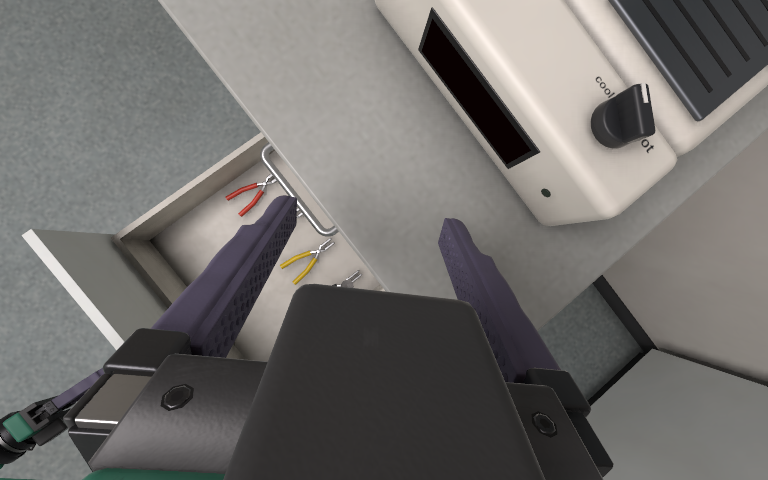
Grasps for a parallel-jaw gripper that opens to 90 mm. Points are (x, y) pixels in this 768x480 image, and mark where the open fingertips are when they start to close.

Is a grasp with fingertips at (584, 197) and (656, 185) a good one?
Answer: No

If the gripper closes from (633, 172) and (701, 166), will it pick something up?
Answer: No

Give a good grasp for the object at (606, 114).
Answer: [[560, 125], [661, 119]]

